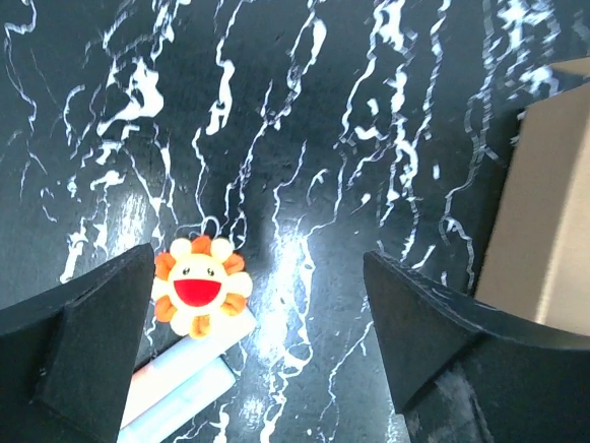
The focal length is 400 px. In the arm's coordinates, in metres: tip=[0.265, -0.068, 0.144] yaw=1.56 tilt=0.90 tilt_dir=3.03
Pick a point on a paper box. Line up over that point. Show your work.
Paper box: at (534, 277)
Spot straight below the gripper: (237, 235)
Error right in the picture ≈ 0.186 m
Error up in the picture ≈ -0.023 m
Picture right, in the arm's axes = (cos(yaw), sin(yaw)) = (cos(1.56), sin(1.56)) = (0.011, 1.000)
Picture up, in the arm's axes = (-sin(yaw), cos(yaw)) = (-1.000, 0.011)
Move = error right · picture right + error up · picture up = 0.186 · (0.011, 1.000) + (-0.023) · (-1.000, 0.011) = (0.025, 0.186) m
New position = tip + move = (0.265, -0.068) + (0.025, 0.186) = (0.290, 0.118) m
Length of the move = √(0.025² + 0.186²) = 0.188 m
Lined up already (within 0.02 m)? 0.188 ≥ 0.02, so no
